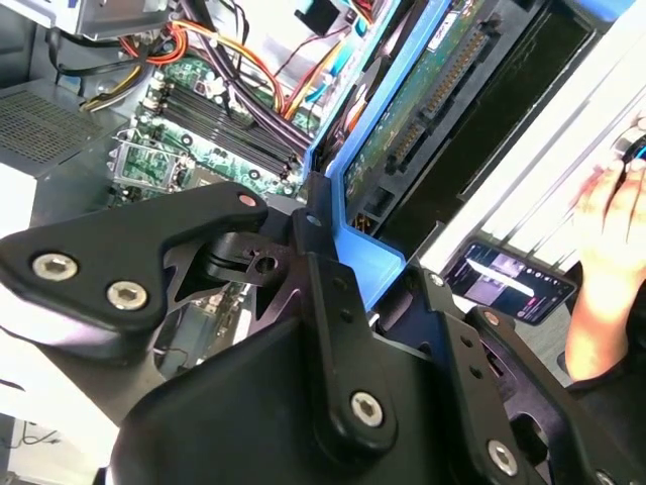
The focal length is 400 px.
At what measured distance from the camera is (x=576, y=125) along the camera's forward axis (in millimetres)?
402

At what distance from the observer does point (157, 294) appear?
6.9 centimetres

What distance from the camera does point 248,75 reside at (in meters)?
0.374

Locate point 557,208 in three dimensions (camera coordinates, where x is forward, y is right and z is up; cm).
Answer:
(45.0, 26.8, 3.6)

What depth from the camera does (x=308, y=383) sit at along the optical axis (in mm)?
71

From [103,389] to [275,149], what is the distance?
1.165 feet

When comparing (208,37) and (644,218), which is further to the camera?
(644,218)

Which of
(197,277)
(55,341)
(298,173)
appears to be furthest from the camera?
(298,173)

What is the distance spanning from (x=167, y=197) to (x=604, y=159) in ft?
1.551

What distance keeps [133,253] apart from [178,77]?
347mm

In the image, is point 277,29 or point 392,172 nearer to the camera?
point 392,172

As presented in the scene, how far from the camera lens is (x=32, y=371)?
0.064 meters

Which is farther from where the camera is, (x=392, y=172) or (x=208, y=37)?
(x=208, y=37)

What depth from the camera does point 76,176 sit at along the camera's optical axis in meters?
0.333

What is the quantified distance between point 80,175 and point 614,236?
1.684 feet

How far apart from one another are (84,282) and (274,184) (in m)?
0.366

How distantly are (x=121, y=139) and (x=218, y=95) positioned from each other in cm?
10.4

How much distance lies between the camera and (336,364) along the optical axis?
0.227 feet

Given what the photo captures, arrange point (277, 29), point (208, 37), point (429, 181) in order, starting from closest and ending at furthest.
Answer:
1. point (429, 181)
2. point (208, 37)
3. point (277, 29)

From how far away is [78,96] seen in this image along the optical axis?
1.271 ft

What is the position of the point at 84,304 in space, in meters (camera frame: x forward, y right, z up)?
(0.061, -0.037, -0.010)

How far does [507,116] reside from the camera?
0.113m

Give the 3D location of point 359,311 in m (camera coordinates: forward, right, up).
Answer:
(0.086, 0.008, -0.015)
